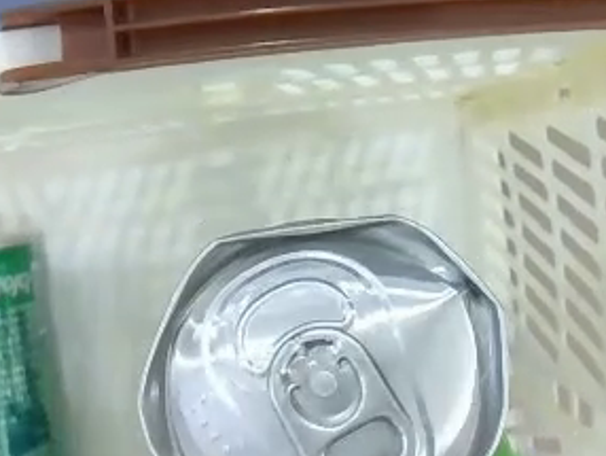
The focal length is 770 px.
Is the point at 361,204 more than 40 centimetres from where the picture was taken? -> no
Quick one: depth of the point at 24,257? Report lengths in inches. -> It's about 11.2 inches away.
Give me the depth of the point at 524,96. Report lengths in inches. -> Close to 10.6 inches.
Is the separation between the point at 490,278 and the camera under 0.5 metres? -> yes
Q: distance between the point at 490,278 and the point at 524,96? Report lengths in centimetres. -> About 9.2 centimetres.
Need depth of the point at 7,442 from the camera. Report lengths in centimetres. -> 27.7 centimetres or so.
